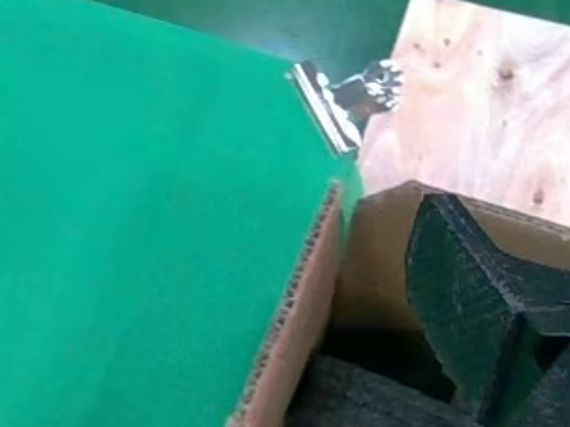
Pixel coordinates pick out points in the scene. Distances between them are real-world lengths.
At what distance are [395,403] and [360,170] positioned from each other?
0.165m

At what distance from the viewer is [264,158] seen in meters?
0.572

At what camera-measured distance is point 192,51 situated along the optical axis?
0.595 meters

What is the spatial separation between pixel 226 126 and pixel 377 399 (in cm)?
21.0

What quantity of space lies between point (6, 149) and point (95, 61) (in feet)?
0.306

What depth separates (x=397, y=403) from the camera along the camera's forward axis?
0.482 metres

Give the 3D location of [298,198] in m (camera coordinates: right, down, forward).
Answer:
(0.006, -0.011, 0.566)

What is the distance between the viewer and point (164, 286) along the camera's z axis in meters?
0.549

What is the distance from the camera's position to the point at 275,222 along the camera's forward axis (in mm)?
561

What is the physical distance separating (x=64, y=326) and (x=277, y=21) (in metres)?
0.273

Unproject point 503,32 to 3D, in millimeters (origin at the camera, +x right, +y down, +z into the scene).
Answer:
(145, -125, 604)

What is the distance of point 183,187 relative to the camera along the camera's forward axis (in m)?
0.567

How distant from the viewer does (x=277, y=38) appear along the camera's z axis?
61.6 cm

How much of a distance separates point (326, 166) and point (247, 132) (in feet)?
0.191

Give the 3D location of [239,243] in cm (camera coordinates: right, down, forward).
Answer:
(-3.3, 2.0, 55.7)

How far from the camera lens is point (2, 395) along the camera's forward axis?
531mm

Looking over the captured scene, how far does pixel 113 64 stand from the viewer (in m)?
0.591
